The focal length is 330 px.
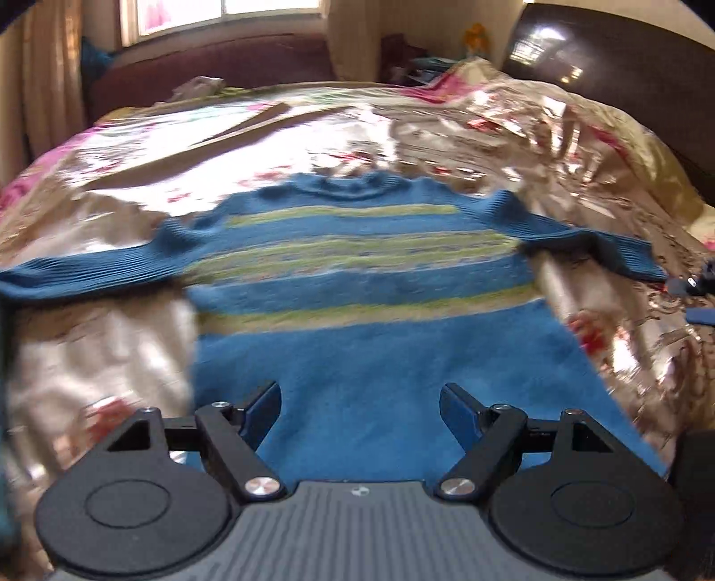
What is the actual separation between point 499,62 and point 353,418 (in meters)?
1.730

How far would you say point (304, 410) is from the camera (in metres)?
0.203

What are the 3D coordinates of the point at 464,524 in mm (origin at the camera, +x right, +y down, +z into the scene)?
(19, 38, 48)

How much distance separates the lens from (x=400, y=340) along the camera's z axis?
251 mm

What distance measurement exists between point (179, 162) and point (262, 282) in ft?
1.267

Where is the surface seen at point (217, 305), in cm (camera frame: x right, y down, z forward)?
(-11.9, -0.4, 26.1)

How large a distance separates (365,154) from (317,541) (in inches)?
21.69

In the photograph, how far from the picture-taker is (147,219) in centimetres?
35.7

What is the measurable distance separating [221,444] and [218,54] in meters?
2.194

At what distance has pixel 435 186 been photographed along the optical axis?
16.93 inches

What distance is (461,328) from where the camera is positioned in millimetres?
266

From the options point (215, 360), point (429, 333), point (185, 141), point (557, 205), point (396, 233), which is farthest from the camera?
point (185, 141)

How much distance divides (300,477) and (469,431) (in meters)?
0.103

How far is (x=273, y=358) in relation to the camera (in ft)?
0.758

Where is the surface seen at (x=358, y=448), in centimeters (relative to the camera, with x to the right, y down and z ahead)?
(-0.1, 8.0, 18.2)

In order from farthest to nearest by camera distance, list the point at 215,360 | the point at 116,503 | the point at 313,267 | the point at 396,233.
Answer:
the point at 396,233 > the point at 313,267 > the point at 215,360 > the point at 116,503

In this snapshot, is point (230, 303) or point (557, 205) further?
point (557, 205)

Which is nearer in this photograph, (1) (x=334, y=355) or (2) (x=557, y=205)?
(1) (x=334, y=355)

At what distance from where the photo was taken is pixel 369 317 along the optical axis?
0.872 ft

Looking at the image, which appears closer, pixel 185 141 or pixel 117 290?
pixel 117 290

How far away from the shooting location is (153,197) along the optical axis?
394mm

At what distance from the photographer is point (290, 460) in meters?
0.175

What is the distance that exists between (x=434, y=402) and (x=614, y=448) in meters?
0.150
